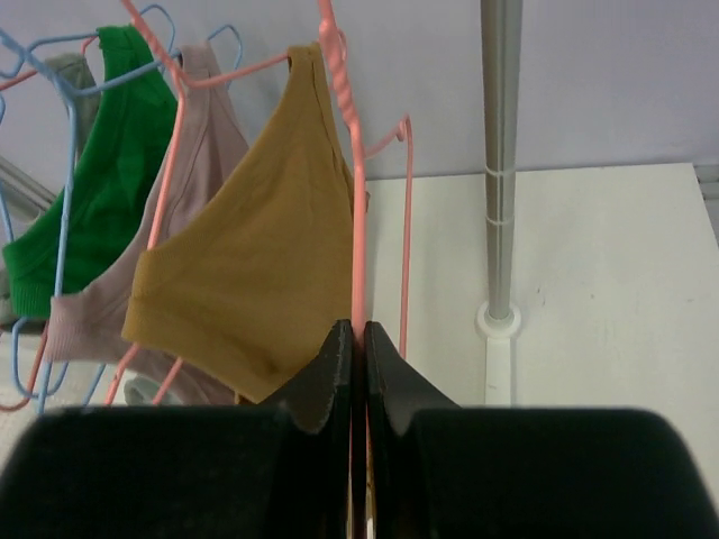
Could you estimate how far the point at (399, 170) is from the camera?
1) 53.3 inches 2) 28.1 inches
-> 2
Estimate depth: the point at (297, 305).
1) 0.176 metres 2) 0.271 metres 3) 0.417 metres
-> 3
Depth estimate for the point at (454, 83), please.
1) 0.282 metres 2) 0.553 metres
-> 2
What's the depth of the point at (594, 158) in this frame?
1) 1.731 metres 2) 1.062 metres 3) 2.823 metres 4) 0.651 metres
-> 4
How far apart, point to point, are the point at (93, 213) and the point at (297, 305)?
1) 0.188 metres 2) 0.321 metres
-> 1
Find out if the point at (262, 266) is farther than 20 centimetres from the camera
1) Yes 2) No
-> 1
